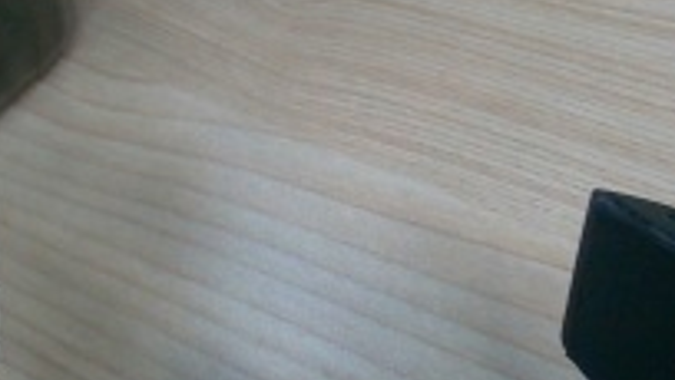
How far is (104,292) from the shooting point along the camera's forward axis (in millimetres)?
138

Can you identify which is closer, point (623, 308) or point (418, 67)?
point (623, 308)

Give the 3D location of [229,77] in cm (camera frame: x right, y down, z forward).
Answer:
(-2.7, -2.8, 17.6)

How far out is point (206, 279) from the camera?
142 mm

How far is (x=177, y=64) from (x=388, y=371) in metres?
0.092

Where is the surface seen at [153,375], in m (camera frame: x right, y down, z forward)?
(-0.034, 0.034, 0.129)

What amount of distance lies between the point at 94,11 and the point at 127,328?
0.096 metres

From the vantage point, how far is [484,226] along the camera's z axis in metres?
0.154

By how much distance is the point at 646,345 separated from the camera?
0.289ft

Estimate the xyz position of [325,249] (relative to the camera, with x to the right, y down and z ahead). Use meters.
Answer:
(-0.003, 0.012, 0.148)

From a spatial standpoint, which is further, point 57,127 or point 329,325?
point 57,127

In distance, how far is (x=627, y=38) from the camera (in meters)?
0.190

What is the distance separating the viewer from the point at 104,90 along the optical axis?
0.561 ft

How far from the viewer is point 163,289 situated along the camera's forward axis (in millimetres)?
140

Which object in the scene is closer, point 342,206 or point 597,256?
point 597,256

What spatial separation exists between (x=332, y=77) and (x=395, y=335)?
68 mm

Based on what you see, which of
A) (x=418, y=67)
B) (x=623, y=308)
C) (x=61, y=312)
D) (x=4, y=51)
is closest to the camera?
(x=623, y=308)

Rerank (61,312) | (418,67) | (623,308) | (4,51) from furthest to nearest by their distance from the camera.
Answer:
(418,67) → (4,51) → (61,312) → (623,308)

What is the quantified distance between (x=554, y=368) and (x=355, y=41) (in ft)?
0.299

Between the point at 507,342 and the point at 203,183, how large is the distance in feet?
0.226

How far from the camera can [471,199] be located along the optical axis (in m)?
0.158

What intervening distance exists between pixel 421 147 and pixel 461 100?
0.018 metres

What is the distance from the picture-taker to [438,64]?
0.182 m
